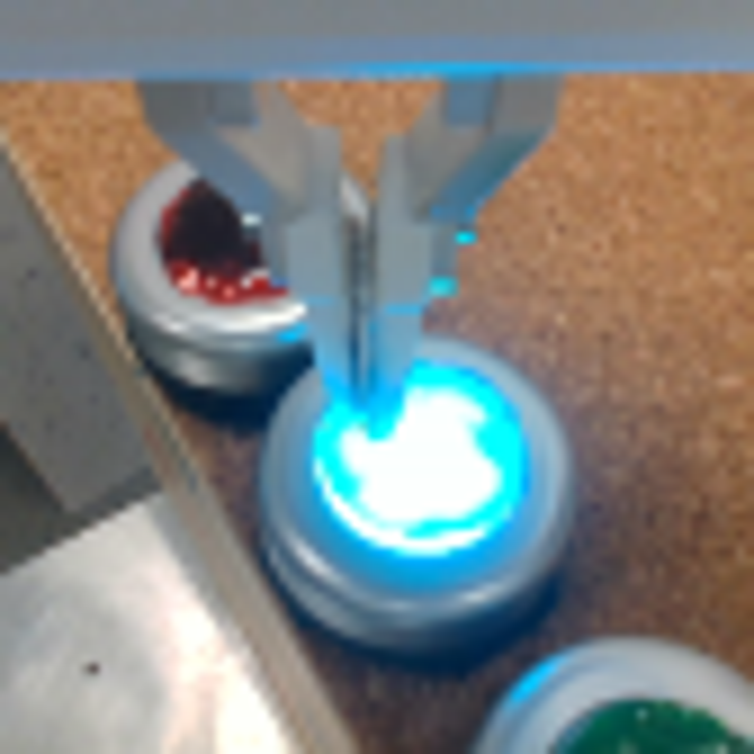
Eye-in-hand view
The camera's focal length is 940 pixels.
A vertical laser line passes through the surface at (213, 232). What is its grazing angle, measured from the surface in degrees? Roughly 85°
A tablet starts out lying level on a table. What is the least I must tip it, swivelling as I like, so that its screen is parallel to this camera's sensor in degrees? Roughly 32°
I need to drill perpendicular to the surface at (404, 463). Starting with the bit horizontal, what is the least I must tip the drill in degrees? Roughly 88°
